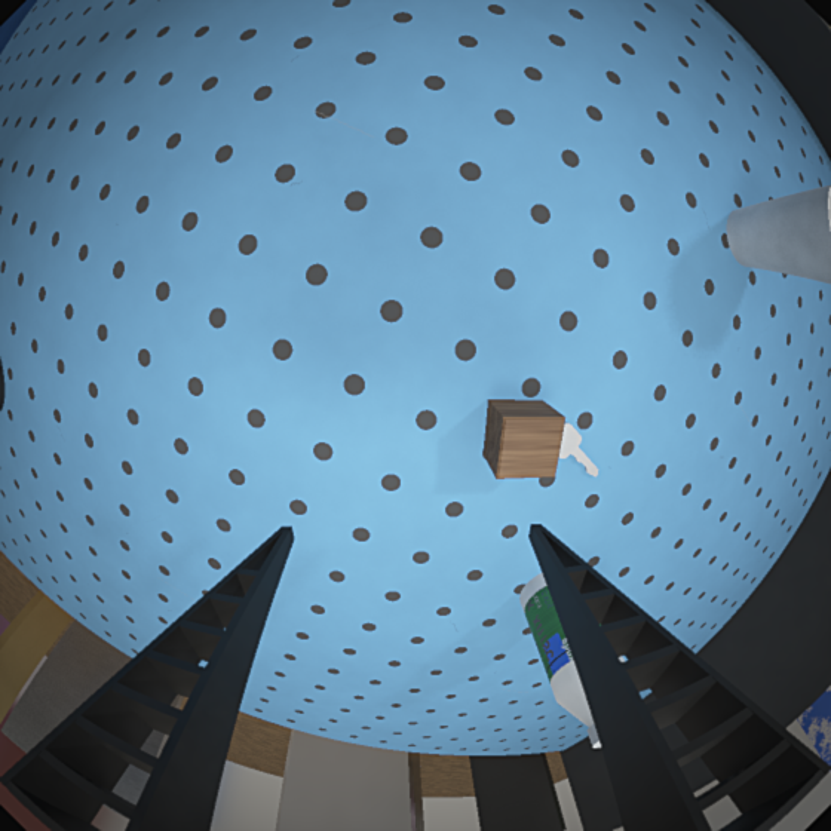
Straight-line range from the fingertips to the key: 0.153 m.
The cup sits 0.298 m from the gripper's fingertips.
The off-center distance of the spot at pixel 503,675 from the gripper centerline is 0.101 m to the right.
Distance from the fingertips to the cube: 0.092 m.
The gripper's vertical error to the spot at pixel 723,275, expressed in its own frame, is 0.120 m up.
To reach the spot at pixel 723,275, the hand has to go right.
